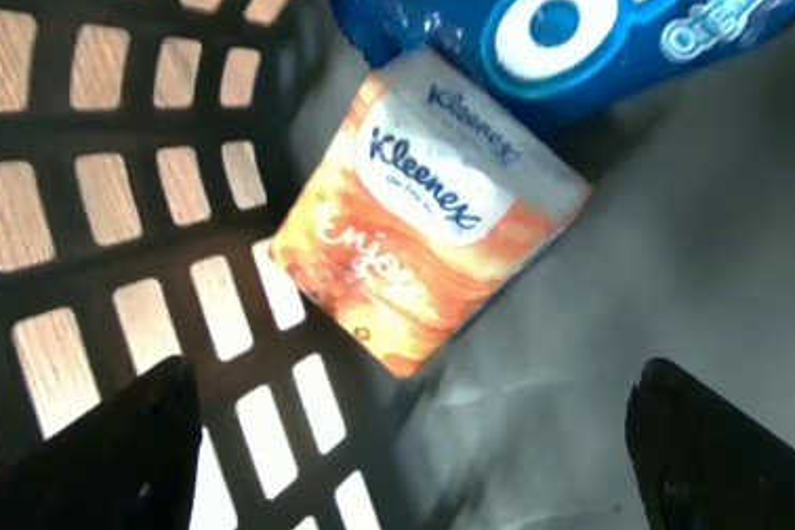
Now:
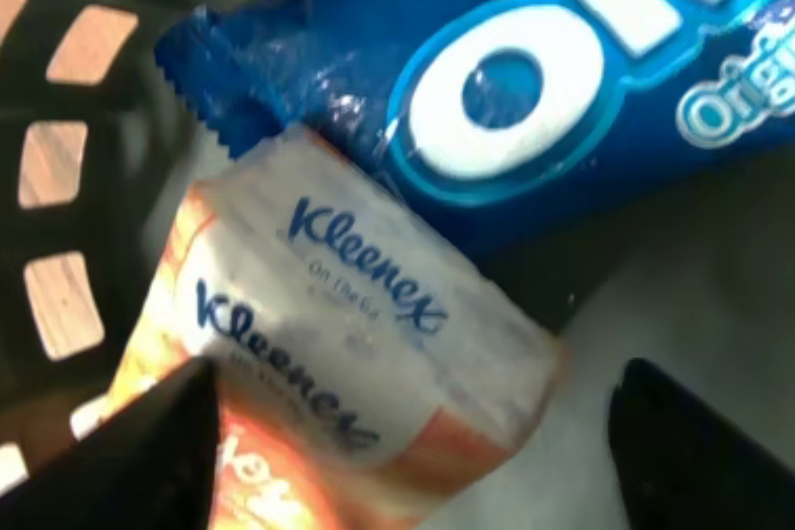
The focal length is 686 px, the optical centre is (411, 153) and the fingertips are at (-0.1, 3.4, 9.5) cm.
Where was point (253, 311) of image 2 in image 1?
[409, 143]
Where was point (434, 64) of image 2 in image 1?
[511, 7]
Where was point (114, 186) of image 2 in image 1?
[272, 97]
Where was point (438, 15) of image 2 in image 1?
out of view
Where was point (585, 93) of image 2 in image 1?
[606, 25]
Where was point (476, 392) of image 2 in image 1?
[537, 196]
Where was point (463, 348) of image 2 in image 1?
[530, 172]
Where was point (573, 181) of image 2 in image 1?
[597, 81]
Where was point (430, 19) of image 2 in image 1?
out of view
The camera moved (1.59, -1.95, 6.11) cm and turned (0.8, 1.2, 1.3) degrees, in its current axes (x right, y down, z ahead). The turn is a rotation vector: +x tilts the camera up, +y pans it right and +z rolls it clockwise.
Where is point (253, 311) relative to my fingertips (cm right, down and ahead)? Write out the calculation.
Same point in image 1: (409, 143)
Lens distortion: small
Without the rotation = (409, 143) rotated by (-0.8, -1.2, -1.3) degrees = (395, 153)
Parallax in y = 153 - 311 = -158 px
Pixels from centre = 153 - 153 = 0 px
Depth = (focal length × move down - pixels from centre × move ahead) / parallax = (686 × (-1.95) - 0 × 6.11) / (-158) = (-1337.7 - 0) / (-158) = -1337.7 / (-158) = 8.5 cm
Right of the camera = (x - centre x) × depth / focal length = (253 - 411) × 8.5 / 686 = -2.0 cm
Down from the camera = (y - centre y) × depth / focal length = (311 - 153) × 8.5 / 686 = 2.0 cm
From the fingertips = (right, down, depth) - fingertips = (-2.0, 2.0, 8.5) - (-0.1, 3.4, 9.5) = (-1.9, -1.4, -1.0) cm
Between the fingers? maybe
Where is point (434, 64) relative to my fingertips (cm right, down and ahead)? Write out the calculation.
Same point in image 1: (511, 7)
Lens distortion: small
Without the rotation = (511, 7) rotated by (-0.8, -1.2, -1.3) degrees = (493, 15)
Parallax in x = 493 - 434 = 59 px
Pixels from centre = 493 - 411 = 82 px
Depth = (focal length × move right - pixels from centre × move ahead) / parallax = (686 × 1.59 - 82 × 6.11) / 59 = (1090.74 - 501.02) / 59 = 589.72 / 59 = 10.0 cm
Right of the camera = (x - centre x) × depth / focal length = (434 - 411) × 10.0 / 686 = 0.3 cm
Down from the camera = (y - centre y) × depth / focal length = (64 - 153) × 10.0 / 686 = -1.3 cm
From the fingertips = (right, down, depth) - fingertips = (0.3, -1.3, 10.0) - (-0.1, 3.4, 9.5) = (0.4, -4.7, 0.5) cm
Between the fingers? no
